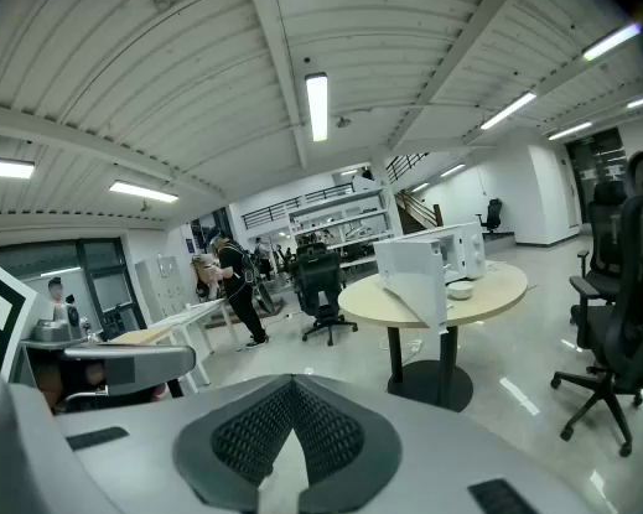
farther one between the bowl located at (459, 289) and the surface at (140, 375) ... The bowl located at (459, 289)
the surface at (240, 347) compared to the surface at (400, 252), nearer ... The surface at (400, 252)
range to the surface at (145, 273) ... 9.3 feet
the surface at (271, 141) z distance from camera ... 9.1 feet
